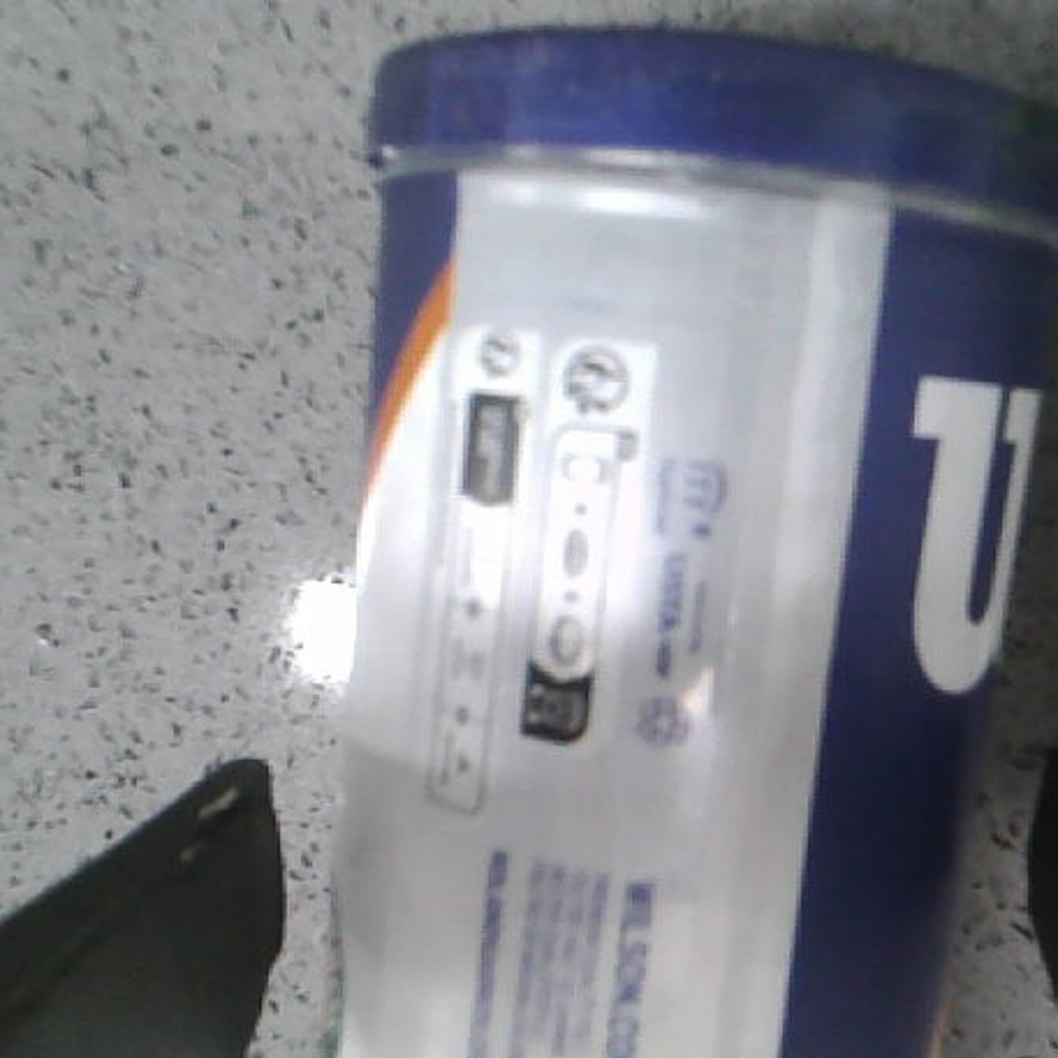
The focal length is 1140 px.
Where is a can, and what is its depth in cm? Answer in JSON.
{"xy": [718, 288], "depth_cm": 9.5}
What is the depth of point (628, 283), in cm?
9.6
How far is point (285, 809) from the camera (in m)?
0.192
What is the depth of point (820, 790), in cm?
10.3
